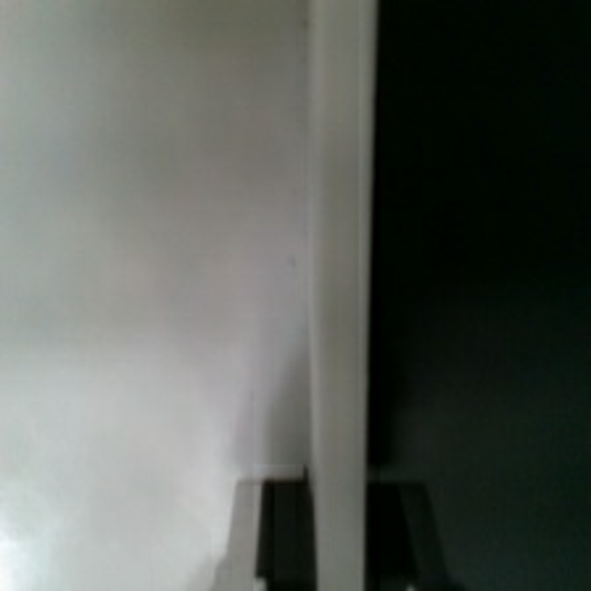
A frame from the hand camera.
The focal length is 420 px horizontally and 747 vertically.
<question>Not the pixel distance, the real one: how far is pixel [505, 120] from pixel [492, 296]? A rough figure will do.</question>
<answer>Just about 2 cm.</answer>
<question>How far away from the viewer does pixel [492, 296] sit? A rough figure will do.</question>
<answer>Estimated at 10 cm.</answer>
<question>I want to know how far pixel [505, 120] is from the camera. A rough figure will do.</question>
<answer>Around 9 cm.</answer>
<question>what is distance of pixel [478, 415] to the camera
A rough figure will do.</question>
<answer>Approximately 10 cm.</answer>
